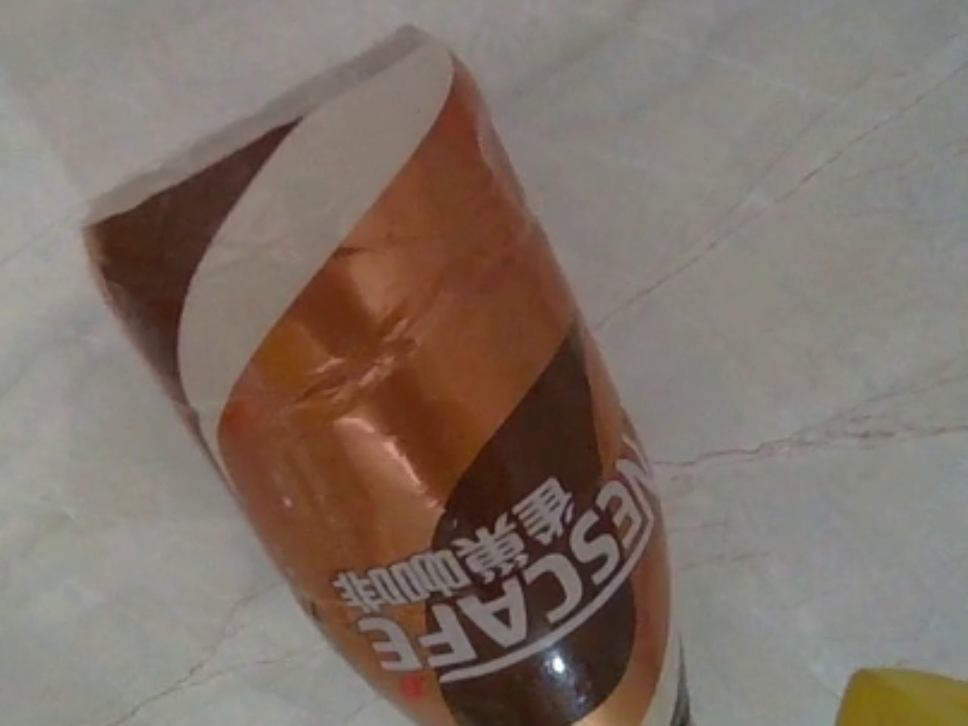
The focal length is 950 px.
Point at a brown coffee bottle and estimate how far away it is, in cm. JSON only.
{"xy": [433, 510], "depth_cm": 11.6}
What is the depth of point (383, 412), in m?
0.11
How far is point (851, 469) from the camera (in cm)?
18.5
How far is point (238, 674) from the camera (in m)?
0.18
